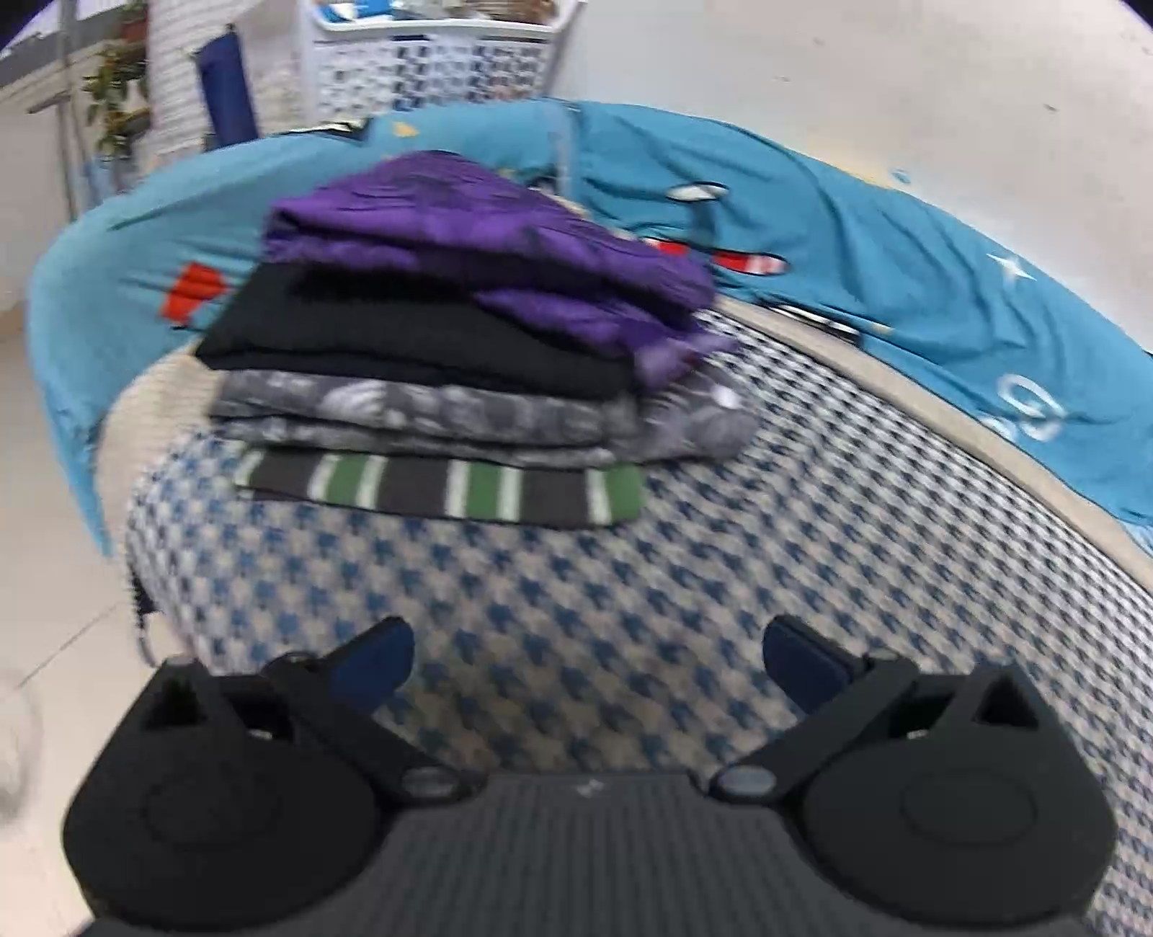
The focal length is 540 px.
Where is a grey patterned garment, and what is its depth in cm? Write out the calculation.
Position in the image: (470, 414)
Endpoints: (424, 435), (427, 386)
Size in the image = √((427 − 424)² + (435 − 386)²) = 49 px
Real size ≈ 2.4 cm
Distance from the camera = focal length × real size ÷ size in the image = 540 × 2.4 ÷ 49 = 26.4 cm
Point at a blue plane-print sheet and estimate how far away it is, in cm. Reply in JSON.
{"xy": [942, 304], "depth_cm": 39.6}
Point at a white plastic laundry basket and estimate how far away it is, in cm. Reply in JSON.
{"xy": [458, 56], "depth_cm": 45.7}
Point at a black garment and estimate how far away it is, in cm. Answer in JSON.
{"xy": [306, 320], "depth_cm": 24.4}
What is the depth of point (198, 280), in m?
0.31
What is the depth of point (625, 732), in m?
0.22
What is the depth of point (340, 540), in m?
0.27
